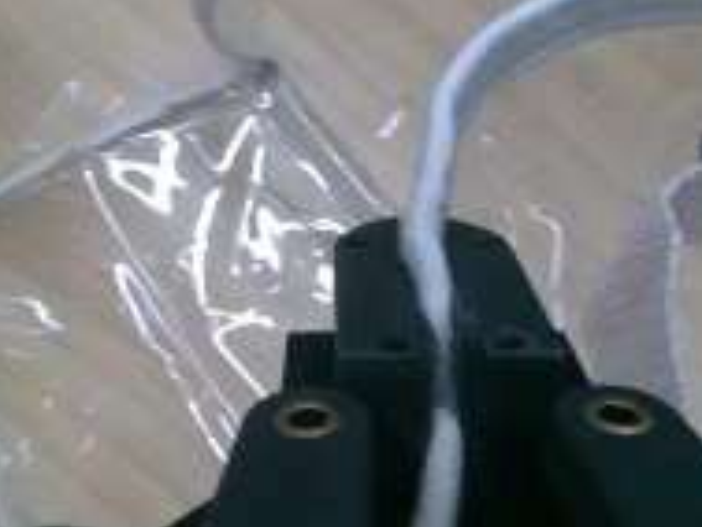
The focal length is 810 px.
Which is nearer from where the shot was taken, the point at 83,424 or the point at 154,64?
the point at 83,424

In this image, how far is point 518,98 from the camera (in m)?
0.36

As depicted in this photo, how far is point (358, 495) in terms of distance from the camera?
0.203ft

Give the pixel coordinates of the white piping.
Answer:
[436,161]

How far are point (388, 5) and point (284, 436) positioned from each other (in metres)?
0.33

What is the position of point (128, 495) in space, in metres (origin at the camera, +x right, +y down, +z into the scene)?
(-0.070, 0.073, 0.257)

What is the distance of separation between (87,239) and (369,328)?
0.24m

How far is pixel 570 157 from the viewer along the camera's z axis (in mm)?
345

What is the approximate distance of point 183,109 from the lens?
0.33 m

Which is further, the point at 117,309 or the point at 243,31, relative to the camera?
the point at 243,31

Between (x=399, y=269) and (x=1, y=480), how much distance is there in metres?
0.21

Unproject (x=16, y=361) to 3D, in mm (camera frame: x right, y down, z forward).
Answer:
(-113, 33, 274)

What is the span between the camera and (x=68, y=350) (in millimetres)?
278

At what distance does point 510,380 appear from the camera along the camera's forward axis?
0.08m

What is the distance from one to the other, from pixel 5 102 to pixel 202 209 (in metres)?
0.09

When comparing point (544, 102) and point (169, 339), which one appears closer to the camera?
point (169, 339)

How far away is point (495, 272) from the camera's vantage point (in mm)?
92

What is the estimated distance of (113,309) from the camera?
0.29 metres
